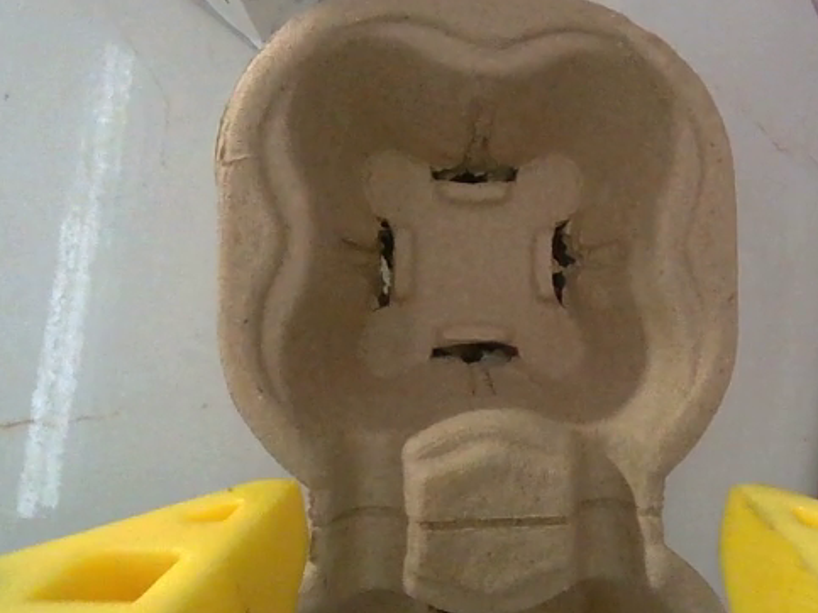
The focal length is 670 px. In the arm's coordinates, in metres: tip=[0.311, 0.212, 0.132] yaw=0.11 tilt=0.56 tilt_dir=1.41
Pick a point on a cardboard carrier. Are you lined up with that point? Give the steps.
Cardboard carrier: pixel (476, 182)
Where the gripper would land: (482, 460)
Offset right in the image: about 0.004 m
Offset up in the image: about 0.064 m
Image right, in the arm's axes = (cos(yaw), sin(yaw)) = (cos(0.11), sin(0.11)) = (0.994, 0.110)
Image up, in the arm's axes = (-sin(yaw), cos(yaw)) = (-0.110, 0.994)
Move = offset right * image right + offset up * image up = 0.004 * (0.994, 0.110) + 0.064 * (-0.110, 0.994) = (-0.003, 0.064) m
New position = tip + move = (0.311, 0.212) + (-0.003, 0.064) = (0.308, 0.276) m
Distance to move = sqrt((-0.003)^2 + 0.064^2) = 0.064 m
Lined up (within 0.02 m)? 0.064 >= 0.02, so no
